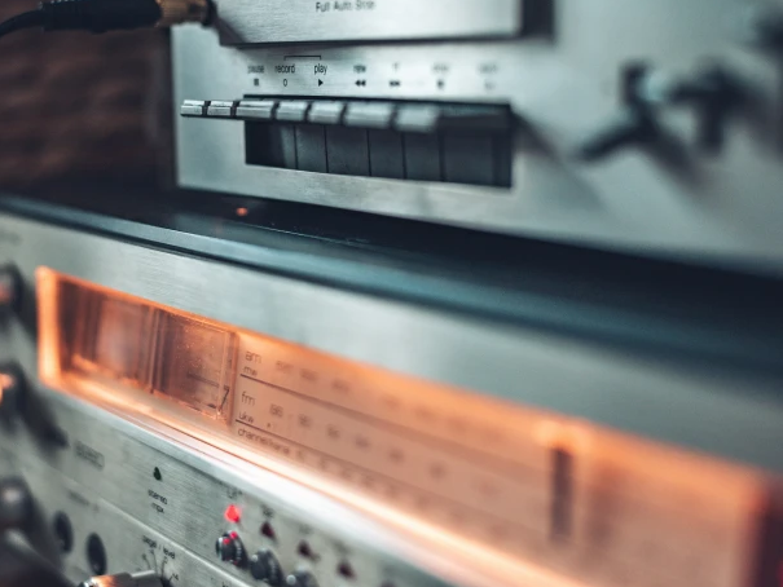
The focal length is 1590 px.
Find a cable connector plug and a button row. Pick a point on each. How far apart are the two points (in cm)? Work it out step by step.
Cable connector plug: at (124, 10), depth ≈ 49.3 cm
Button row: at (357, 113), depth ≈ 42.4 cm
Offset in the image plane ≈ 7.9 cm
Depth offset = 49.3 - 42.4 = 6.9 cm
Distance = √(offset in the image plane² + depth offset²) = √(7.9² + 6.9²) = 10.5 cm
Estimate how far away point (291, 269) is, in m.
0.410
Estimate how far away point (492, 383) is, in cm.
36.4
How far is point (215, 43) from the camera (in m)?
0.494
